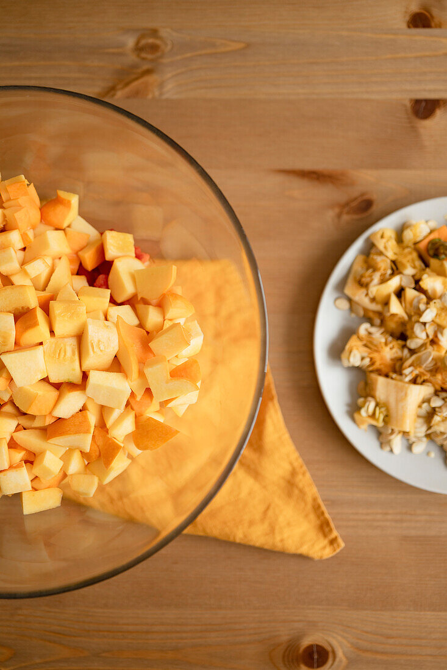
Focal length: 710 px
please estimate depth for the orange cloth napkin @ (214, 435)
47.0 cm.
